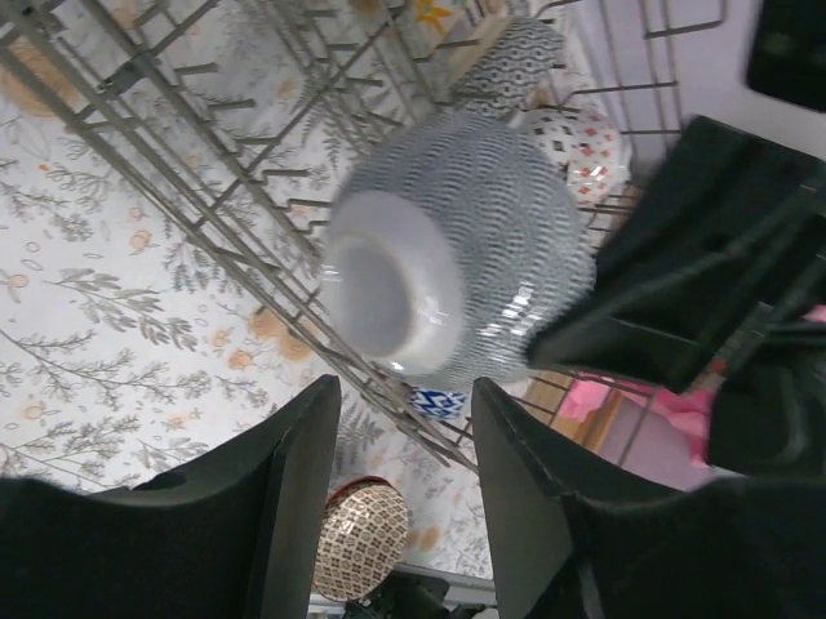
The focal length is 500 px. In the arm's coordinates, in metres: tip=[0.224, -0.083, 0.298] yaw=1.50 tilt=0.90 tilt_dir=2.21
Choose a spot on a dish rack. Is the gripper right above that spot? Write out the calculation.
Dish rack: pixel (368, 89)
Spot straight below the gripper: (117, 241)
Error right in the picture: about 0.226 m
Error up in the picture: about 0.110 m
Picture right, in the arm's axes = (cos(yaw), sin(yaw)) = (cos(1.50), sin(1.50)) = (0.071, 0.997)
Picture up, in the arm's axes = (-sin(yaw), cos(yaw)) = (-0.997, 0.071)
Move = error right * picture right + error up * picture up = 0.226 * (0.071, 0.997) + 0.110 * (-0.997, 0.071) = (-0.094, 0.233) m
Goal = tip + move = (0.224, -0.083) + (-0.094, 0.233) = (0.130, 0.150) m
Length of the move = sqrt((-0.094)^2 + 0.233^2) = 0.251 m
Lined up (within 0.02 m)? 0.251 >= 0.02, so no
